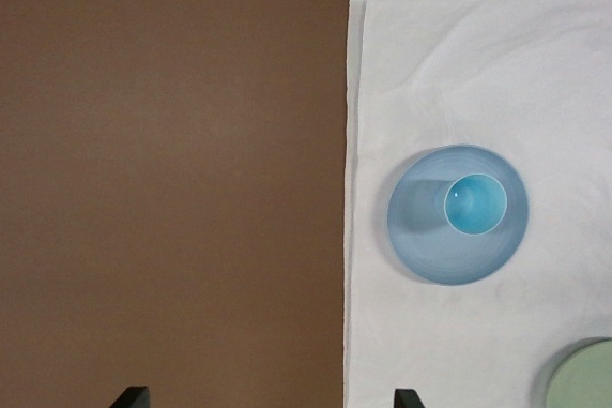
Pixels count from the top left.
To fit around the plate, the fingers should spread 198 millimetres.
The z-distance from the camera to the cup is 571 millimetres.
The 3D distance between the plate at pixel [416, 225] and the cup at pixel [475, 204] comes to 84 millimetres.
